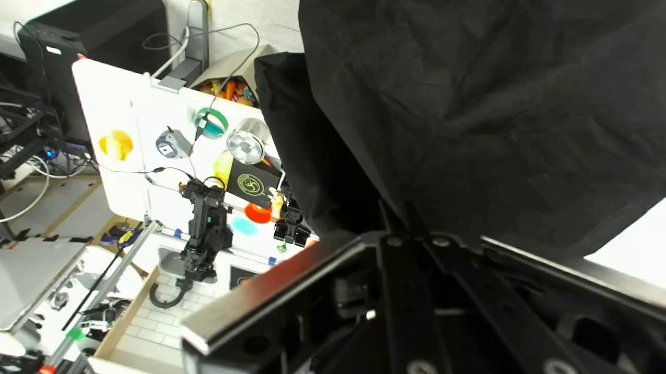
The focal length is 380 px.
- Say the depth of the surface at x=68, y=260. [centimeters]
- Approx. 146.9 cm
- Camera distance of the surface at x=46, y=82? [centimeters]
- Approx. 122.0 cm
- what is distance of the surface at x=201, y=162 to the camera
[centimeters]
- Approx. 106.1 cm
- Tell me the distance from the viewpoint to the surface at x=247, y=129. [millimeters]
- Approx. 936 mm
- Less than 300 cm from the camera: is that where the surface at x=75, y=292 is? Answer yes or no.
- Yes
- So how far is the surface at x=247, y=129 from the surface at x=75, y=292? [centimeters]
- Approx. 101.9 cm
